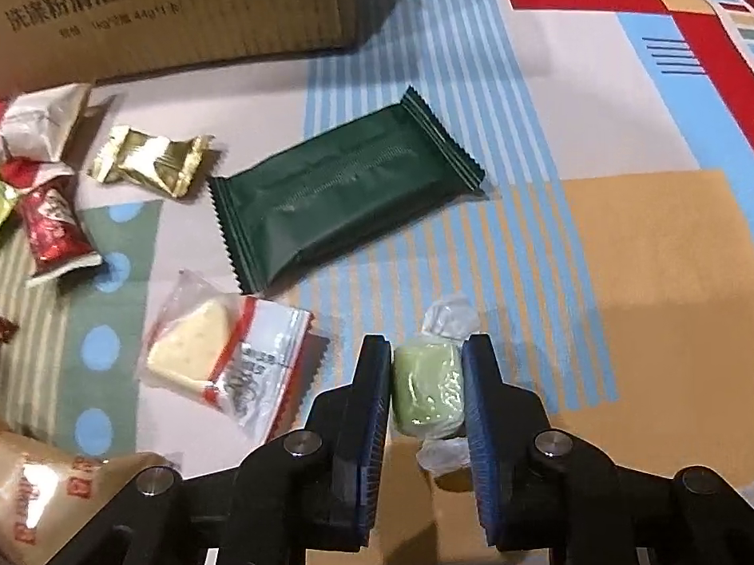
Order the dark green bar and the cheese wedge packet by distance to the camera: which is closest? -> The nearer one is the cheese wedge packet.
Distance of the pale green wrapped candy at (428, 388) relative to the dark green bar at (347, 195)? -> Around 8.2 centimetres.
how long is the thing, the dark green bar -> Maybe 9.2 centimetres.
